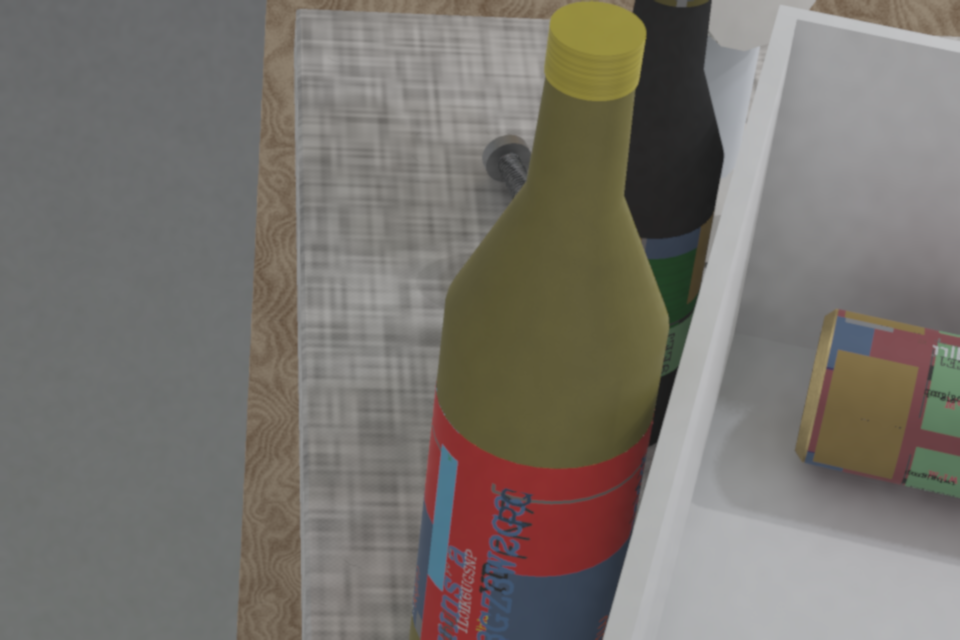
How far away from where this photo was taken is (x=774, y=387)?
1154 millimetres

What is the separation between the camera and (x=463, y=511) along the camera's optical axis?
91.1 cm

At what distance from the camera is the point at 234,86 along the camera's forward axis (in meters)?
2.608

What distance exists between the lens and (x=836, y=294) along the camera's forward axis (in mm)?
1155

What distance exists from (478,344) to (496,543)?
0.266 ft

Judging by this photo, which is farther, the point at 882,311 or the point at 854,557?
the point at 882,311

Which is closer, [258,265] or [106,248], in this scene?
[258,265]

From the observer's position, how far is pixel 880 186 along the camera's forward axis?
1.115 m

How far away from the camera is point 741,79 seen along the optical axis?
3.874 feet

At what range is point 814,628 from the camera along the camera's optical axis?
1.044 metres

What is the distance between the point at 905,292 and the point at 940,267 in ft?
0.068

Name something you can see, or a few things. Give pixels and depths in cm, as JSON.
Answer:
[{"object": "bottle", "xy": [547, 371], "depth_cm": 86.0}]

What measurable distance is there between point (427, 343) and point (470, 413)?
0.913 ft

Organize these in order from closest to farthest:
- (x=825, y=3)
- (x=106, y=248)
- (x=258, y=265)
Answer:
(x=825, y=3) < (x=258, y=265) < (x=106, y=248)

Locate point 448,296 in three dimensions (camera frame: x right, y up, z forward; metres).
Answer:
(-0.011, 0.008, 0.889)

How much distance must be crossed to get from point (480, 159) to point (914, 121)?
0.252 meters

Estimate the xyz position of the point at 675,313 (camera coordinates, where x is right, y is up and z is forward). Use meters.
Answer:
(0.080, 0.003, 1.075)

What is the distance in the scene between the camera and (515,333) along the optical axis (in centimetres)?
85.9
